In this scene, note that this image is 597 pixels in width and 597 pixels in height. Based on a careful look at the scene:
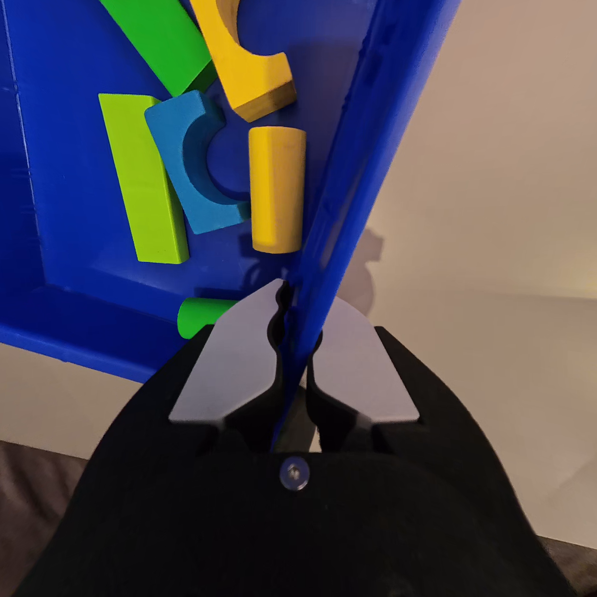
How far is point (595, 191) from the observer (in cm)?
14.6

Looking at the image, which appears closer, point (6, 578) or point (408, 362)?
point (408, 362)

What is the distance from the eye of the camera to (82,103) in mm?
144

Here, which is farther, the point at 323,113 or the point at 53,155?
the point at 53,155

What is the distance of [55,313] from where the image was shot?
0.591 ft

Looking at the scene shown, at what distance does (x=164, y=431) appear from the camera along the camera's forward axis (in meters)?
0.06

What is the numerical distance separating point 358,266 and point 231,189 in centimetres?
9.7

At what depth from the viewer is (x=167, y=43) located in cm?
11.6

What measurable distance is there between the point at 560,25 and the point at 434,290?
140mm

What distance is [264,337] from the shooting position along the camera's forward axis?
0.297ft

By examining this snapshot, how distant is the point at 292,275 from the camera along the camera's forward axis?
164mm

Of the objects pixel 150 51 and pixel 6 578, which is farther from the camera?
pixel 6 578

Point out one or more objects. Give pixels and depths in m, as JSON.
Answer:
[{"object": "yellow cylinder", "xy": [278, 190], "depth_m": 0.126}, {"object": "flat lime green plank", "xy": [142, 181], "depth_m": 0.142}, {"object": "matte cream tabletop", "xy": [484, 226], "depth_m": 0.158}, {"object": "dark green rectangular bar", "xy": [161, 42], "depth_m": 0.116}, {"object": "green cylinder", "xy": [197, 315], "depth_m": 0.165}, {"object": "yellow arch block", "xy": [248, 61], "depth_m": 0.107}]

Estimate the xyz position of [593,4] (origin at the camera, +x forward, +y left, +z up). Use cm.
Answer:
(11.5, -13.5, 13.5)

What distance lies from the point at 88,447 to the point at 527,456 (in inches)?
18.48

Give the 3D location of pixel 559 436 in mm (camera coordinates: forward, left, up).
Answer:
(227, -236, -125)

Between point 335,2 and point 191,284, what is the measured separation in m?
0.17

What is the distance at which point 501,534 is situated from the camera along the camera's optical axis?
0.149ft
